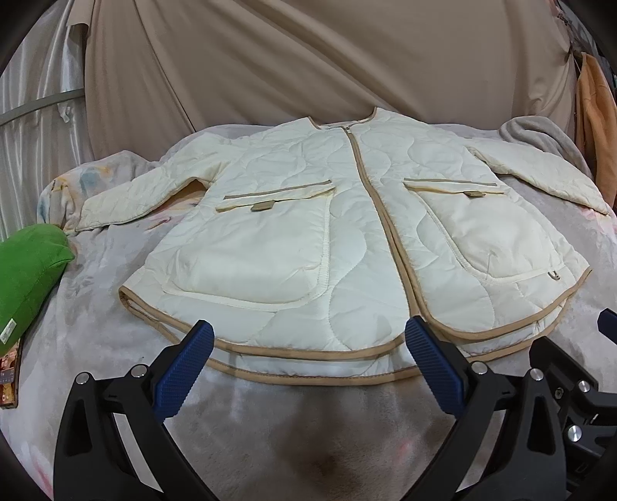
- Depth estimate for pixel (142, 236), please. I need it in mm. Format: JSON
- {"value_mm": 330}
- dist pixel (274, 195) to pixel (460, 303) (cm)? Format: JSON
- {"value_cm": 25.6}
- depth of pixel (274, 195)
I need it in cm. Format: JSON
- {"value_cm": 31.2}
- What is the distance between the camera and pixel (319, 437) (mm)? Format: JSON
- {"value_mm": 108}
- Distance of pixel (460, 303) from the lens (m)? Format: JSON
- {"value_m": 0.142}
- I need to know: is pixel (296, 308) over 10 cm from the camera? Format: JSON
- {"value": true}
